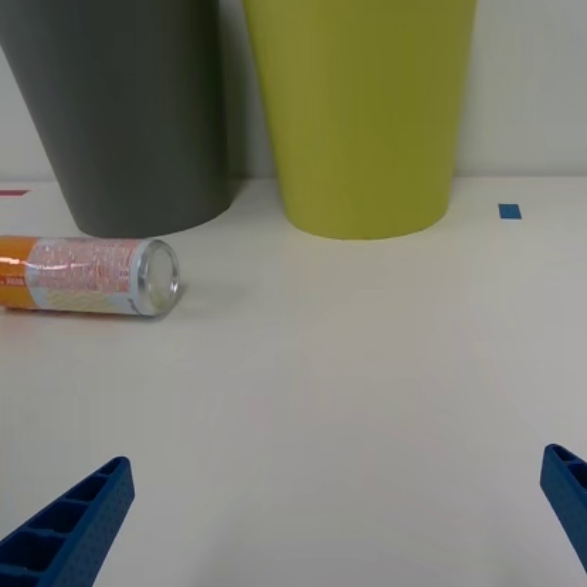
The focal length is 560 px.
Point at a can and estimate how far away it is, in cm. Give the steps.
Pixel: (90, 277)
Endpoints: (89, 314), (91, 239)
Apparent size = √((91 - 89)² + (314 - 239)²) = 75 px
Real size ≈ 5.2 cm
Depth = focal length × real size / apparent size = 560 × 5.2 / 75 = 38.8 cm
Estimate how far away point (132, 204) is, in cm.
49.4
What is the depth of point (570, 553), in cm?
21.7
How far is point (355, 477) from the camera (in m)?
0.256
